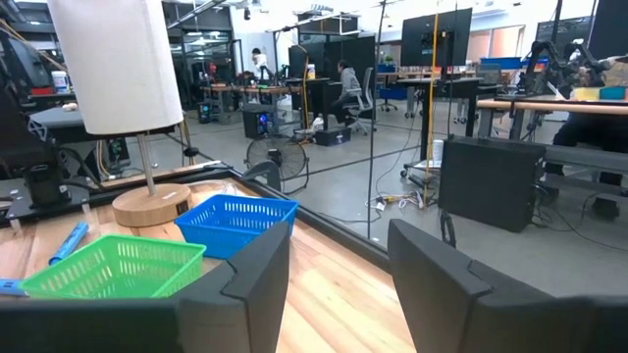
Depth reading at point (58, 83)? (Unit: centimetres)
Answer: 330 cm
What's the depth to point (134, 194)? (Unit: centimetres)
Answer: 62 cm
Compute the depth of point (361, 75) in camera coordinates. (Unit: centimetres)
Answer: 495 cm
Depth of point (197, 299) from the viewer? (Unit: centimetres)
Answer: 5 cm
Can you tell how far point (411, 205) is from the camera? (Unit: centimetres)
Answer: 261 cm
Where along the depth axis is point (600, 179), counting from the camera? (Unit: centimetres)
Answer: 230 cm
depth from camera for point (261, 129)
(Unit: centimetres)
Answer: 509 cm
